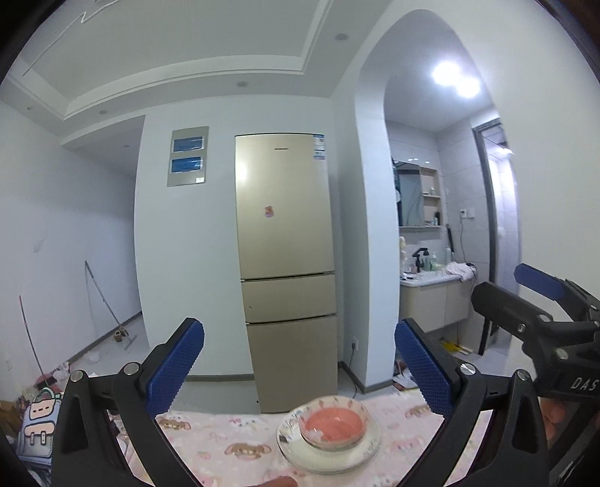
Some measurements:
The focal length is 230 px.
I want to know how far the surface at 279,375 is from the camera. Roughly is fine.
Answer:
Depth: 1.3 m.
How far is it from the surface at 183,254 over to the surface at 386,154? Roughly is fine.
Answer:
They're about 1.7 m apart.
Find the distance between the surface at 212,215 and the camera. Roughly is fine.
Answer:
Somewhere near 1.7 m.
